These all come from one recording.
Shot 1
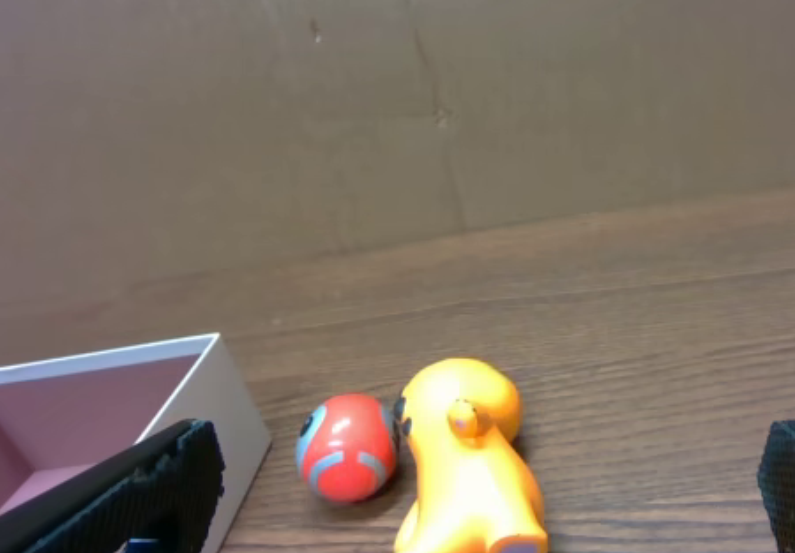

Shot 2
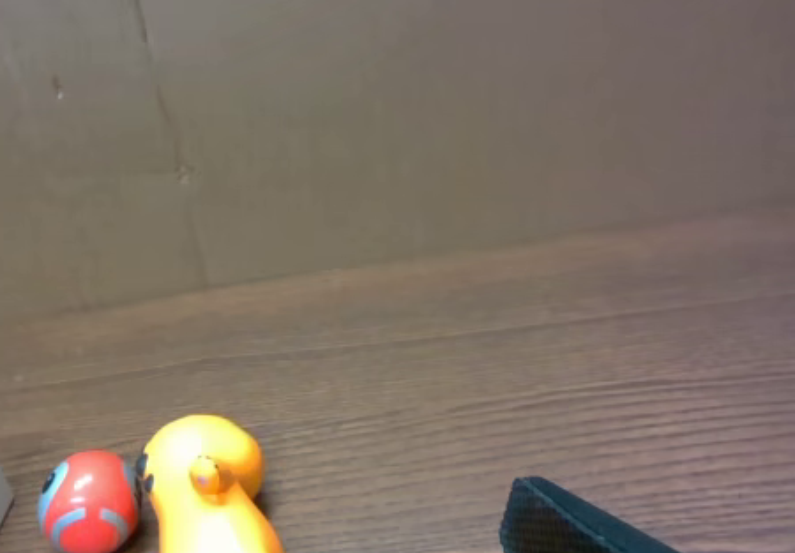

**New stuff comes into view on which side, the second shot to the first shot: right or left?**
Left.

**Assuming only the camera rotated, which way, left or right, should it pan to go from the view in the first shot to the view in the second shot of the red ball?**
Right.

